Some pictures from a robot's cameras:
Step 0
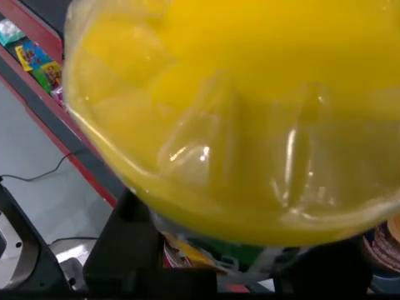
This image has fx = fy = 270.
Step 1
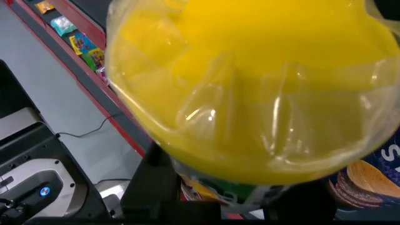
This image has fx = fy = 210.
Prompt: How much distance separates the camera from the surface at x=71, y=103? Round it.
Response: approximately 135 cm

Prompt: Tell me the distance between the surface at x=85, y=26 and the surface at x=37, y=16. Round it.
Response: approximately 93 cm

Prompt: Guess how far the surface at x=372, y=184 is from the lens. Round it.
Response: approximately 18 cm

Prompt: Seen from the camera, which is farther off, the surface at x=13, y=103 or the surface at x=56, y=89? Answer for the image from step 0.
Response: the surface at x=13, y=103

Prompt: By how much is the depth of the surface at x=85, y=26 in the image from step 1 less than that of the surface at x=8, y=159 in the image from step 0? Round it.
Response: 82 cm

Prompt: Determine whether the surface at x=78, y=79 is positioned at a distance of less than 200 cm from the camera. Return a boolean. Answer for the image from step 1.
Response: true

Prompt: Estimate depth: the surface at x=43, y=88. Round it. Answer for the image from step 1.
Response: approximately 141 cm

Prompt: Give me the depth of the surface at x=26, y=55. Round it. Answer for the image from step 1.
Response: approximately 153 cm

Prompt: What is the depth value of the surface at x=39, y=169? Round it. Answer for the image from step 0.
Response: approximately 123 cm

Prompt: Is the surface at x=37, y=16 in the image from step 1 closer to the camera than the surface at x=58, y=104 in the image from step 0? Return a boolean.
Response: false

